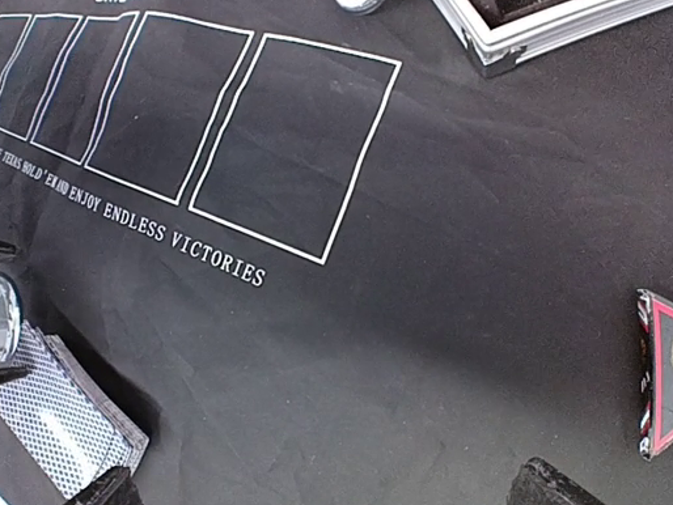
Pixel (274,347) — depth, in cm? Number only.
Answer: 18.6
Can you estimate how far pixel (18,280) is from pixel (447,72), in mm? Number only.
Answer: 274
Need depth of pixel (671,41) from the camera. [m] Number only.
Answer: 0.149
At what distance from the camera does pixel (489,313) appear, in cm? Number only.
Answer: 16.4
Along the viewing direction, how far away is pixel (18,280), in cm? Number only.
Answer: 23.6
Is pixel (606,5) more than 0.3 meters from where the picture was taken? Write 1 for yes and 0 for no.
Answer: 0
